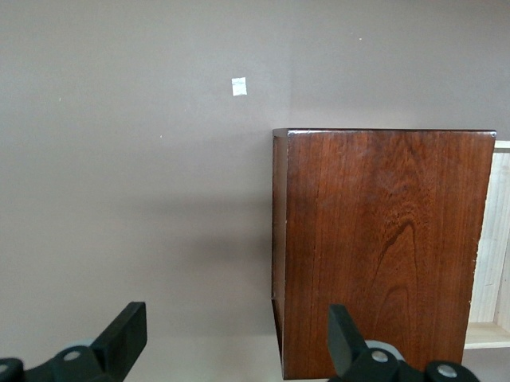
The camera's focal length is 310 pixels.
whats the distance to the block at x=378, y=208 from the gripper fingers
27.2cm

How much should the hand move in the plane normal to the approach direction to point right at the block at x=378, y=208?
right 15.9cm; up 2.5cm

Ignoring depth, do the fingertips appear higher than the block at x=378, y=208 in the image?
no

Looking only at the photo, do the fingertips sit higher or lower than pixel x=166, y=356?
higher

